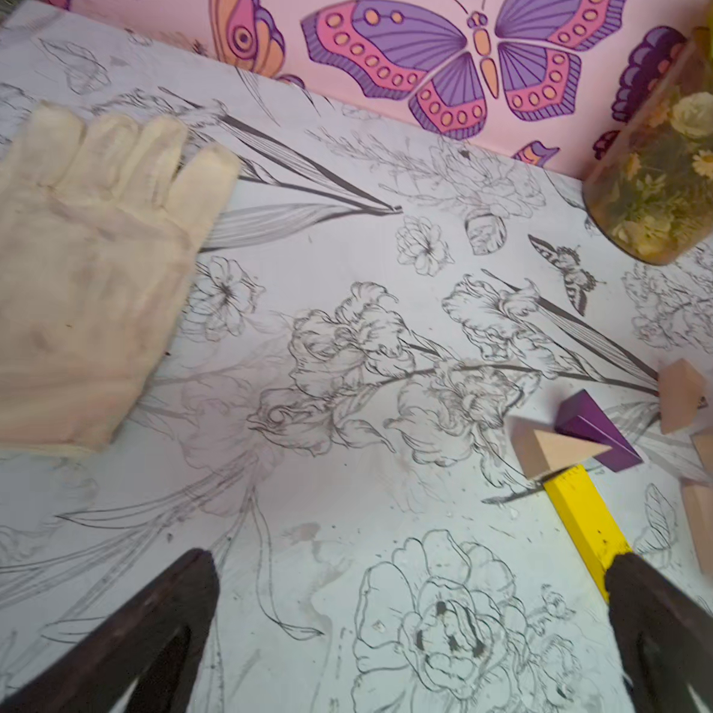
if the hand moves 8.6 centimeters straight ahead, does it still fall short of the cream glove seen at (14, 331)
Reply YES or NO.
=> YES.
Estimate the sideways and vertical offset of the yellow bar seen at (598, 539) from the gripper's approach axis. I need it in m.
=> The alignment correction needed for the yellow bar seen at (598, 539) in the gripper's frame is 0.123 meters to the right and 0.141 meters down.
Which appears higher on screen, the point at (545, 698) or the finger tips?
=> The finger tips are higher in the frame.
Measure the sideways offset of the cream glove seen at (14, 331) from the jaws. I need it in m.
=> Close to 0.217 meters to the left.
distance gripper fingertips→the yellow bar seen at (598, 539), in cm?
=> About 22.3 centimeters from the yellow bar seen at (598, 539).
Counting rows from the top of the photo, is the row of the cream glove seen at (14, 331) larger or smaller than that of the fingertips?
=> The row number is smaller for the cream glove seen at (14, 331).
